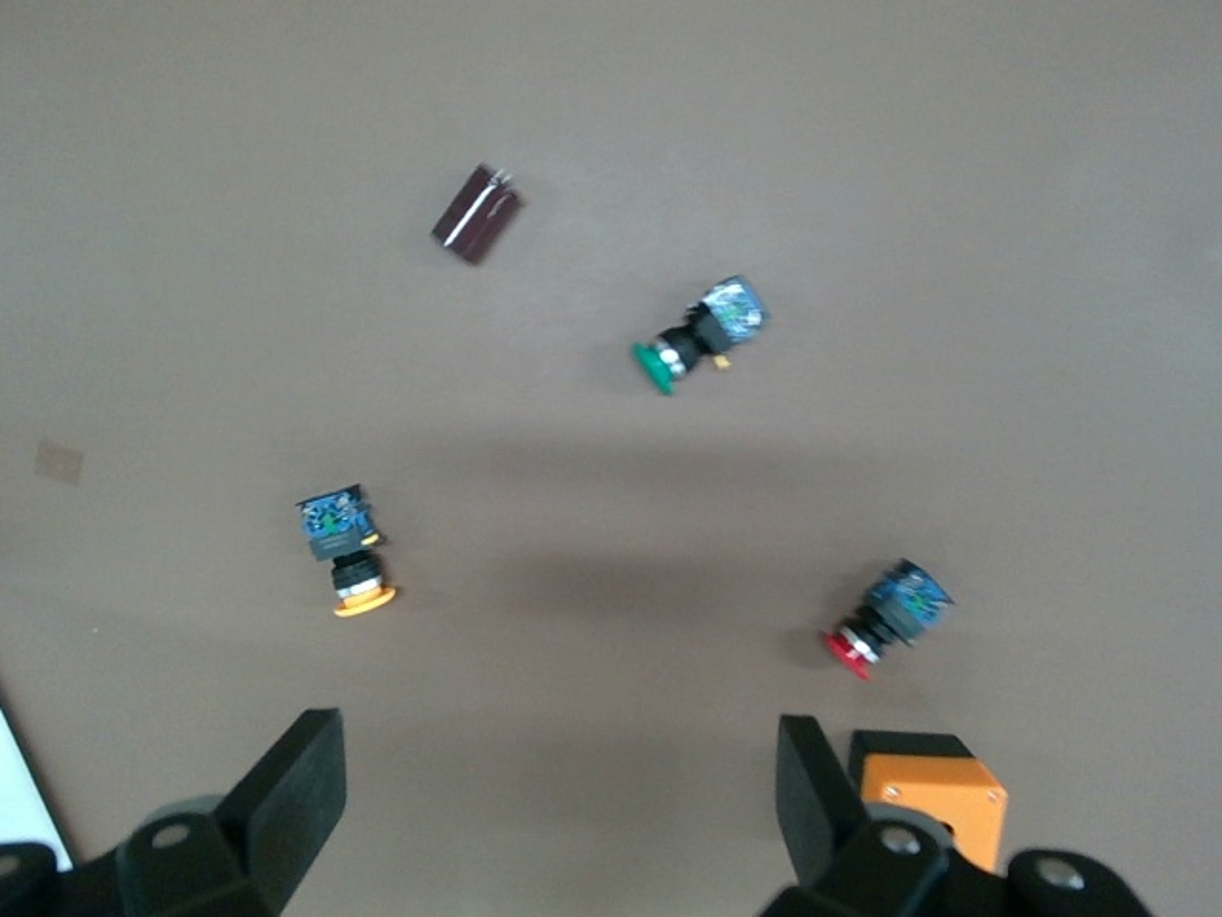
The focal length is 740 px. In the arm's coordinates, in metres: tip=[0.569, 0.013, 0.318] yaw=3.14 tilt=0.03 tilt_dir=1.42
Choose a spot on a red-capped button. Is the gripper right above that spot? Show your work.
Red-capped button: pixel (883, 616)
Going straight down, the gripper lands at: (596, 482)
Offset right in the image ≈ 0.182 m
Offset up in the image ≈ -0.085 m
Image right, in the arm's axes = (cos(yaw), sin(yaw)) = (cos(3.14), sin(3.14)) = (-1.000, 0.002)
Image up, in the arm's axes = (-sin(yaw), cos(yaw)) = (-0.002, -1.000)
Move = offset right × image right + offset up × image up = 0.182 × (-1.000, 0.002) + (-0.085) × (-0.002, -1.000) = (-0.182, 0.085) m
New position = tip + move = (0.569, 0.013) + (-0.182, 0.085) = (0.387, 0.098) m
Distance to move = √((-0.182)² + 0.085²) = 0.201 m
Lined up (within 0.02 m)? 0.201 ≥ 0.02, so no
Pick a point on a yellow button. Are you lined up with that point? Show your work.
Yellow button: pixel (342, 556)
Going straight down, the gripper lands at: (596, 482)
Offset right in the image ≈ -0.161 m
Offset up in the image ≈ -0.042 m
Image right, in the arm's axes = (cos(yaw), sin(yaw)) = (cos(3.14), sin(3.14)) = (-1.000, 0.002)
Image up, in the arm's axes = (-sin(yaw), cos(yaw)) = (-0.002, -1.000)
Move = offset right × image right + offset up × image up = -0.161 × (-1.000, 0.002) + (-0.042) × (-0.002, -1.000) = (0.161, 0.042) m
New position = tip + move = (0.569, 0.013) + (0.161, 0.042) = (0.730, 0.055) m
Distance to move = √(0.161² + 0.042²) = 0.166 m
Lined up (within 0.02 m)? 0.166 ≥ 0.02, so no
